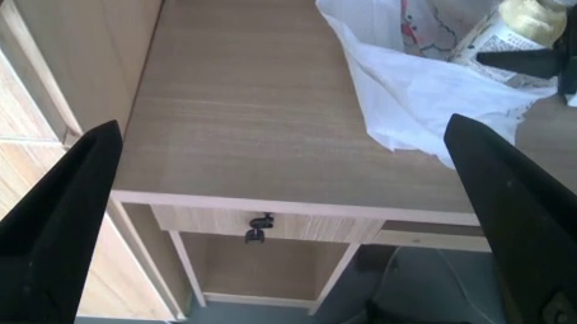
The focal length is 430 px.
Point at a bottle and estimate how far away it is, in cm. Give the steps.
Position in the image: (524, 26)
Opposite edges: (503, 2), (545, 47)
Size in pixels = sqrt((545 - 503)^2 + (47 - 2)^2) = 62 px
True size: about 5.8 cm
Depth = focal length * true size / size in pixels = 430 * 5.8 / 62 = 40.2 cm
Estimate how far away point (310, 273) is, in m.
1.008
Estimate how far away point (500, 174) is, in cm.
10.1
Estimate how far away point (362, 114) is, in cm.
52.2
